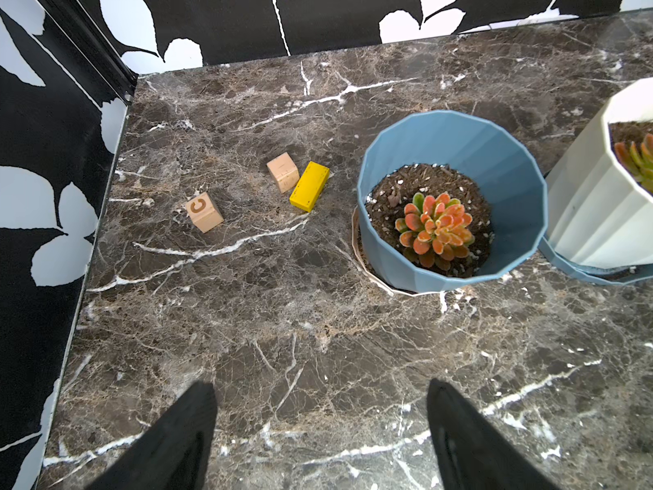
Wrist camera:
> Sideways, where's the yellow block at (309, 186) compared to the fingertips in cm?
left 1.4
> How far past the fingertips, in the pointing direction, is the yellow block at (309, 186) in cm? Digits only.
27.4
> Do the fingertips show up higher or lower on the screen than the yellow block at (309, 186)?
lower
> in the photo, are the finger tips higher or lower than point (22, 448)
higher
